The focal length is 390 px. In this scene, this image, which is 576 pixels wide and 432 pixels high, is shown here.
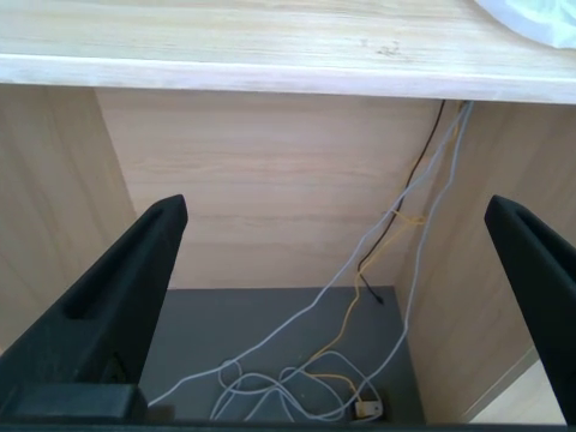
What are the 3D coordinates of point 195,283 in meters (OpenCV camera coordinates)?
(-0.281, 0.208, 1.235)

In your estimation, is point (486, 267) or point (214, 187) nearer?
point (486, 267)

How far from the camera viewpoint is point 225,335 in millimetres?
1150

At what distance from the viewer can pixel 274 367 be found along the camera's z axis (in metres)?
1.095

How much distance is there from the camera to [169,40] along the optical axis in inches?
10.71

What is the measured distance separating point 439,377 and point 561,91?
854mm

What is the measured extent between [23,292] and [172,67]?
1.584 ft

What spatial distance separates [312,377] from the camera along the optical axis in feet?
3.537

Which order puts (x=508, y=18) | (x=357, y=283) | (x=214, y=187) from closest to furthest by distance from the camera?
1. (x=508, y=18)
2. (x=214, y=187)
3. (x=357, y=283)

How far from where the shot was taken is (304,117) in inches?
33.23

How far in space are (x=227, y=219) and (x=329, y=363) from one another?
486 mm

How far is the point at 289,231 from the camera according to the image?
1084 millimetres

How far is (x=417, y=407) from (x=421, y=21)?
3.300 ft

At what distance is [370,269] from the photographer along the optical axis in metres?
1.206

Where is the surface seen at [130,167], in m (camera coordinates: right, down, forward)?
(-0.350, -0.107, 0.919)

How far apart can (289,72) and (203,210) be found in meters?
0.805

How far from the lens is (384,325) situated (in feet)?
3.872

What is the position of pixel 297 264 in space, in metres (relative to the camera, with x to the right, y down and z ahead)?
(0.027, 0.146, 1.184)

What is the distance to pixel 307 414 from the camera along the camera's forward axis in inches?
40.25

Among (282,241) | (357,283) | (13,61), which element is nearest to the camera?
(13,61)

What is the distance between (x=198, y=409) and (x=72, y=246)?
56.5cm

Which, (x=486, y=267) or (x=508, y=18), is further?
(x=486, y=267)

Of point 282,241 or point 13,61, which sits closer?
point 13,61
